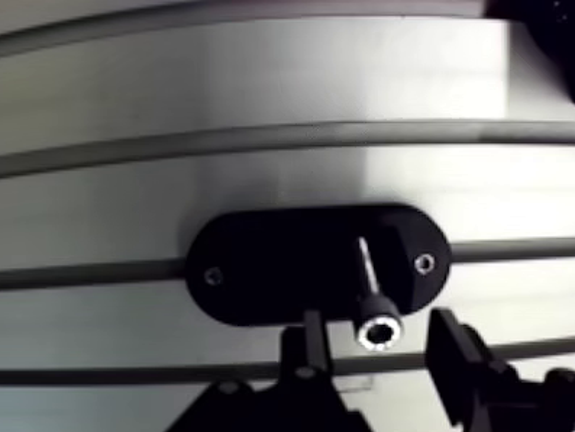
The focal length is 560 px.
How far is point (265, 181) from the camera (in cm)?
21.1
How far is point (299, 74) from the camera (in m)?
0.20
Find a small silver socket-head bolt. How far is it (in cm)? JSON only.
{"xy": [377, 326], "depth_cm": 18.0}
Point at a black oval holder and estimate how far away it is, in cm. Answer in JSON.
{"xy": [262, 268], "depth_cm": 21.1}
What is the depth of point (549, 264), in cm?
22.4
